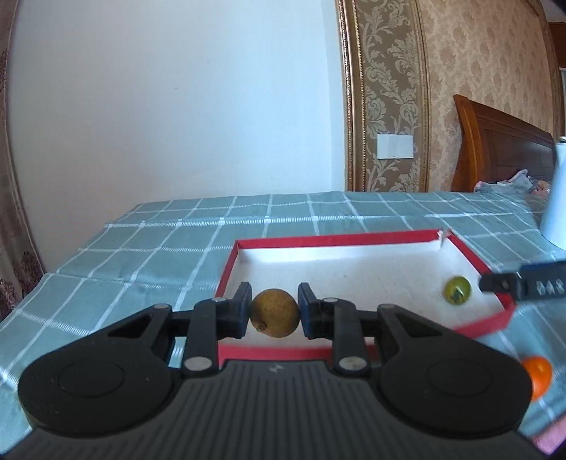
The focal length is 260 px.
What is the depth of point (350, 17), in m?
0.66
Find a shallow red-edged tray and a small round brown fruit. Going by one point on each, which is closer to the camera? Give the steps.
Shallow red-edged tray: at (389, 238), depth ≈ 35.6 cm
Small round brown fruit: at (274, 307), depth ≈ 12.5 cm
Depths: 12.5 < 35.6
Closer to the camera: small round brown fruit
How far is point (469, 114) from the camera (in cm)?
88.4
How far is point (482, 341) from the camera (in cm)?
18.8
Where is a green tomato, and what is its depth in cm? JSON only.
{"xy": [457, 290], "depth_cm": 23.4}
